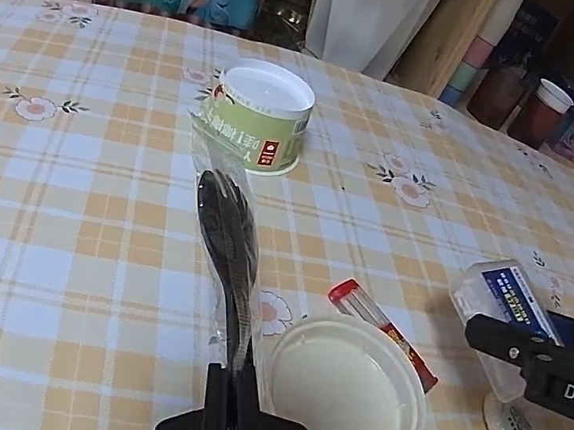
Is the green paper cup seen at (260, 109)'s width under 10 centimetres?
yes
